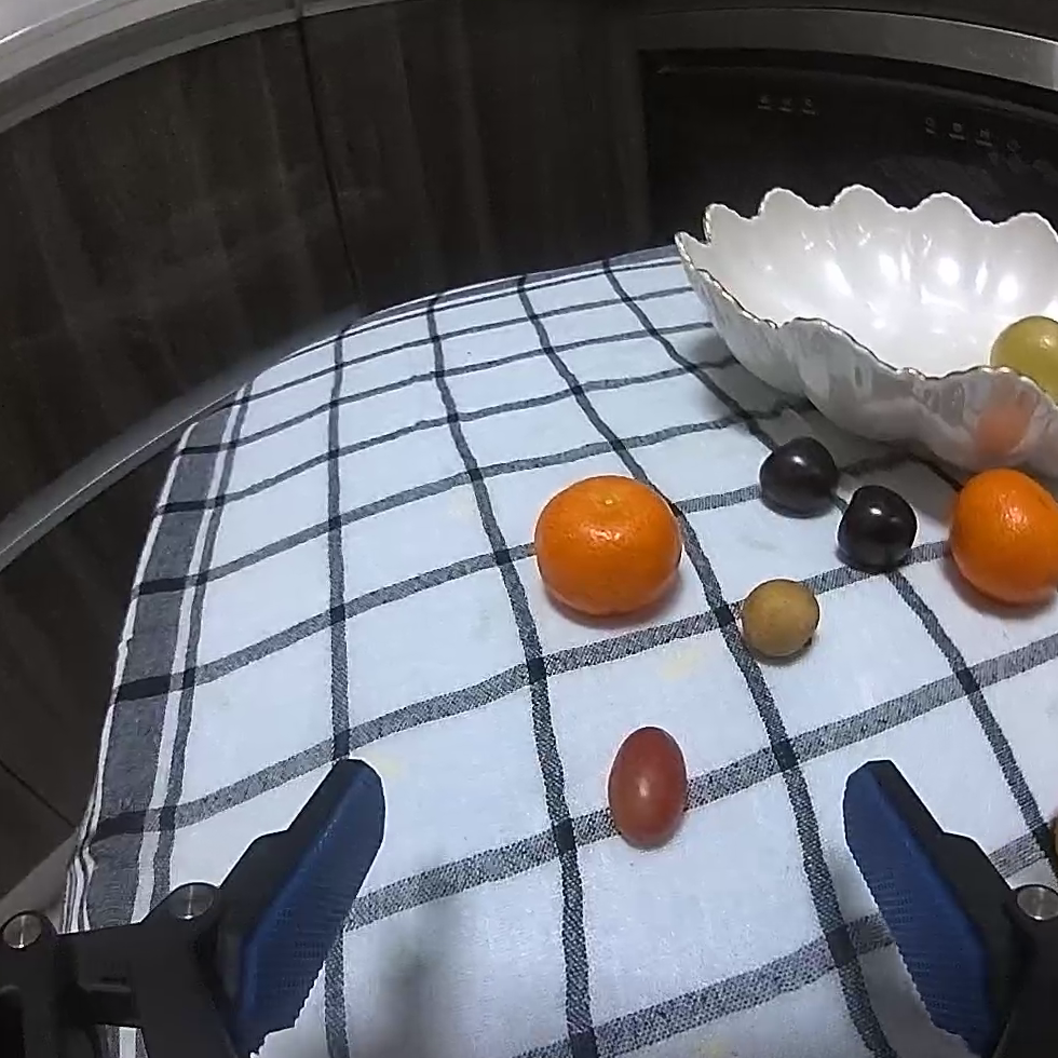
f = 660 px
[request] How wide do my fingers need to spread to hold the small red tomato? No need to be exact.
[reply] Around 2 cm
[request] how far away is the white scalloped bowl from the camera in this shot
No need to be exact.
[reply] Around 35 cm
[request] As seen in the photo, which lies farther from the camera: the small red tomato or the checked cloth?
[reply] The small red tomato
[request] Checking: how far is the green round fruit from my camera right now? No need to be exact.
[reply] Around 23 cm
